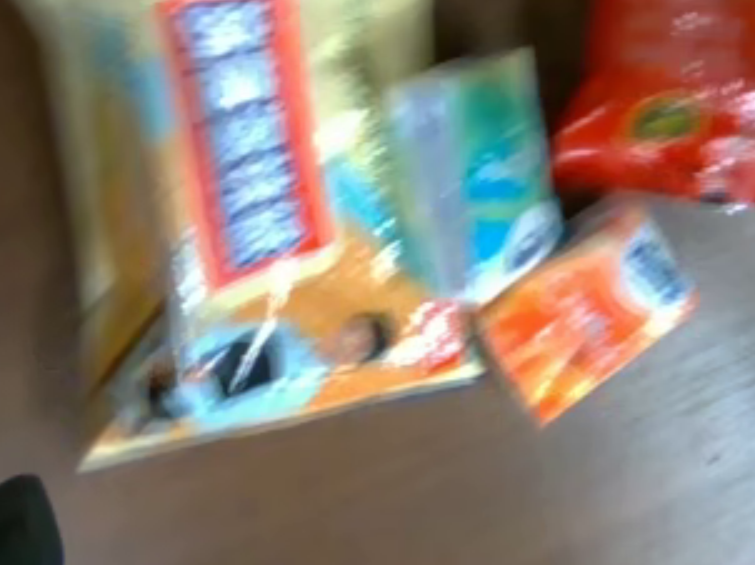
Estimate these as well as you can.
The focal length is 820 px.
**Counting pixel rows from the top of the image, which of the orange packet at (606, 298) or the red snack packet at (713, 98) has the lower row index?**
the red snack packet

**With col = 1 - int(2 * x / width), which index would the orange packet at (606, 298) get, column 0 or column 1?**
column 0

